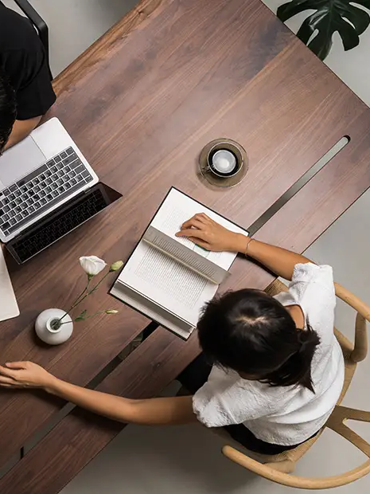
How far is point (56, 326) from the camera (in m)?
1.414
